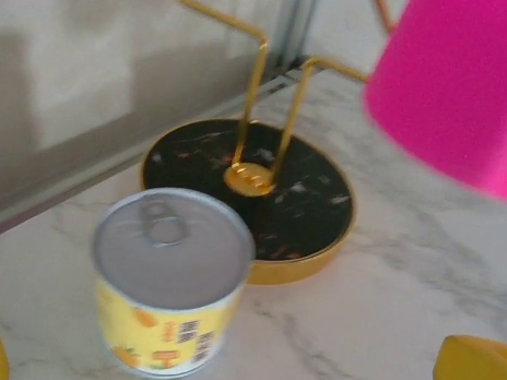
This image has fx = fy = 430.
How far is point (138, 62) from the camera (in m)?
0.37
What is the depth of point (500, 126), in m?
0.12
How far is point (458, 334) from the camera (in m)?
0.26
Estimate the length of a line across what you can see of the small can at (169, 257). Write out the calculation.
Physical size ≈ 9.4 cm
Edges: (128, 367), (195, 191)
Size in the image = √((195 − 128)² + (367 − 191)²) = 188 px
